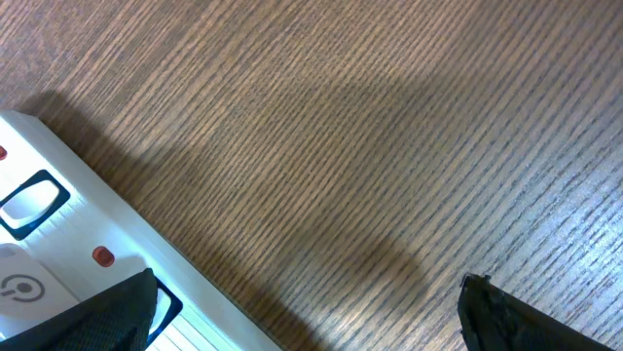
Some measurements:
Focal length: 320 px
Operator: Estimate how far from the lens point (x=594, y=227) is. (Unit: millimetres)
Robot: approximately 103 millimetres
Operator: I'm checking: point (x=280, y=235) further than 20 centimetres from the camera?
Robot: no
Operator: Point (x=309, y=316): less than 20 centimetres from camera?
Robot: yes
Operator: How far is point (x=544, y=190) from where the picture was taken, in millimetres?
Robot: approximately 105 millimetres
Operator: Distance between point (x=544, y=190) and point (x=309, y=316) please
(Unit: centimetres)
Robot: approximately 9.2 centimetres
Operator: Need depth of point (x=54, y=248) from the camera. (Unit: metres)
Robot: approximately 0.100 metres
